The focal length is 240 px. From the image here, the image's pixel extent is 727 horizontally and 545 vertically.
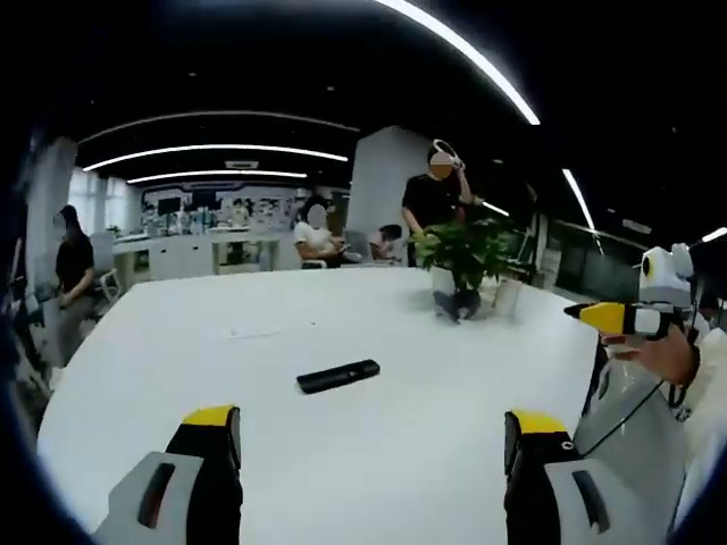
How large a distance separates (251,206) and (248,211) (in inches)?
4.54

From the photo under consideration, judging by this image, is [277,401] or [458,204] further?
[458,204]

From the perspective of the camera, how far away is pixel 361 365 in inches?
16.38

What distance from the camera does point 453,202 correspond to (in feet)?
5.605

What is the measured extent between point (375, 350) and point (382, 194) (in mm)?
2718

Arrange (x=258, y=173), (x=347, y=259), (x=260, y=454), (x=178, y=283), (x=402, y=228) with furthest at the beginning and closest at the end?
1. (x=258, y=173)
2. (x=402, y=228)
3. (x=347, y=259)
4. (x=178, y=283)
5. (x=260, y=454)

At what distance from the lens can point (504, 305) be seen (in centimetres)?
76.8

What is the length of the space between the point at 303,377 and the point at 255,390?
0.085m

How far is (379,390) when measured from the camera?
14.71 inches

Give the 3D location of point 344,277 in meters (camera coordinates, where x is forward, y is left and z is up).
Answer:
(1.046, 0.136, 0.060)

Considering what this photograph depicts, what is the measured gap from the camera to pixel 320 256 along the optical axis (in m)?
1.879

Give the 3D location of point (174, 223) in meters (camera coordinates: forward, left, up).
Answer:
(2.927, 3.466, 1.175)

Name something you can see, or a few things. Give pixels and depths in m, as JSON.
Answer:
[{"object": "black remote", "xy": [337, 376], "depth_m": 0.379}]

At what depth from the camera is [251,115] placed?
2.320 metres

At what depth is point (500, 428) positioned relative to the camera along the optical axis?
0.947ft

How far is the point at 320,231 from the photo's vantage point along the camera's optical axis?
1.901m

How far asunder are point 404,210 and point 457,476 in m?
1.766

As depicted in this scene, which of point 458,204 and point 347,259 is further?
point 347,259
